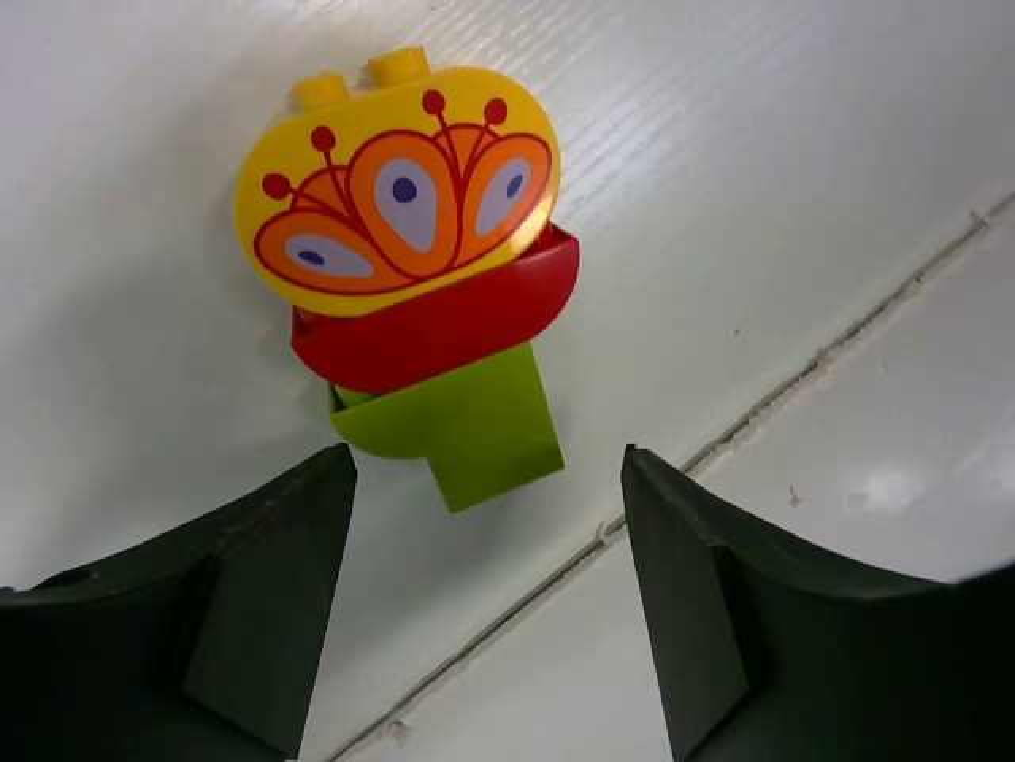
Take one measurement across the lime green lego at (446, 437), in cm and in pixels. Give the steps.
Real size: about 4.2 cm
Edges: (375, 454), (550, 413)
Apparent size = sqrt((550 - 375)^2 + (454 - 413)^2) = 180 px
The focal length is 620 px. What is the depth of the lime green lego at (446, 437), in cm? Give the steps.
Distance from the camera = focal length * real size / apparent size = 620 * 4.2 / 180 = 14.5 cm
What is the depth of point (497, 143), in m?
0.118
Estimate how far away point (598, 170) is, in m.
0.159
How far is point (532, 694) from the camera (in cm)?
23.9
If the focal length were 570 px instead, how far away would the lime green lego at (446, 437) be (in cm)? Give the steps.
Distance from the camera = focal length * real size / apparent size = 570 * 4.2 / 180 = 13.3 cm
